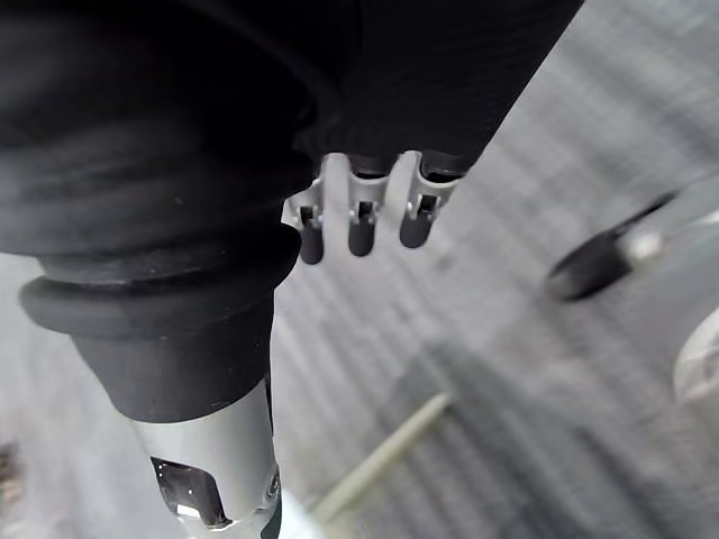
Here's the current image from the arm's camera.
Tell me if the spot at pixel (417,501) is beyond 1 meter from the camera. No
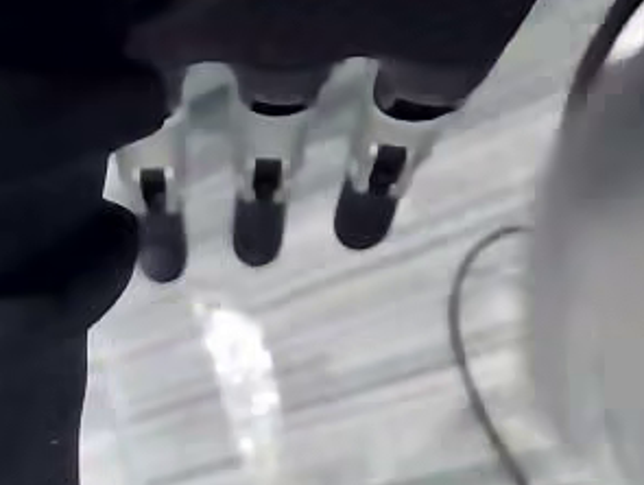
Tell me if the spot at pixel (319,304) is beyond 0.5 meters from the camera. Yes
